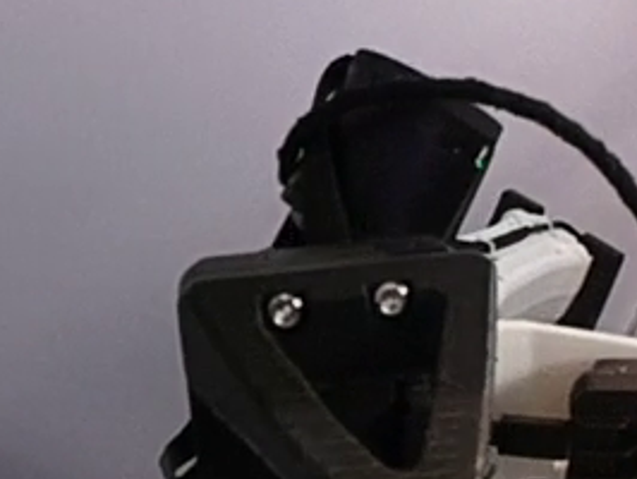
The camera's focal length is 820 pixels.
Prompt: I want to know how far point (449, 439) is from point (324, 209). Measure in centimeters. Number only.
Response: 13.8

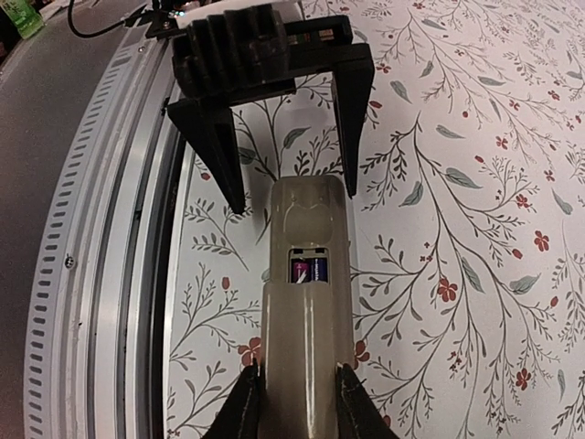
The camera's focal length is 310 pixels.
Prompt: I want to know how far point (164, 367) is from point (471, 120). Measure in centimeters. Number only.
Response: 31.6

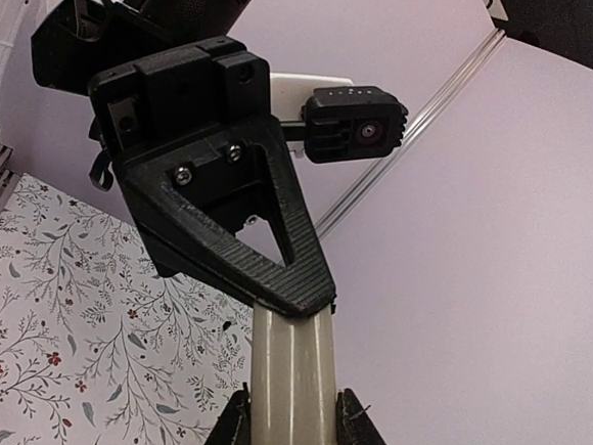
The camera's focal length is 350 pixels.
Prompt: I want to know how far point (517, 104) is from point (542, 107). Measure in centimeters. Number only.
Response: 6.2

